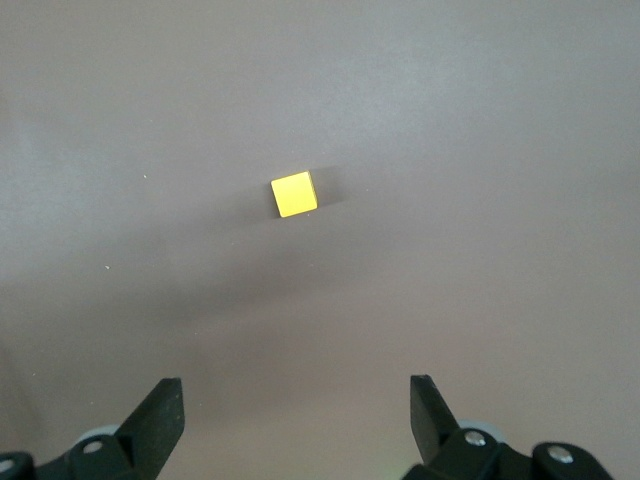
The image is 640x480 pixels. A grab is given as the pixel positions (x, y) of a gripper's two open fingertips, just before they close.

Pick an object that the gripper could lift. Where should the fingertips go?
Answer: [[271, 199], [320, 185]]

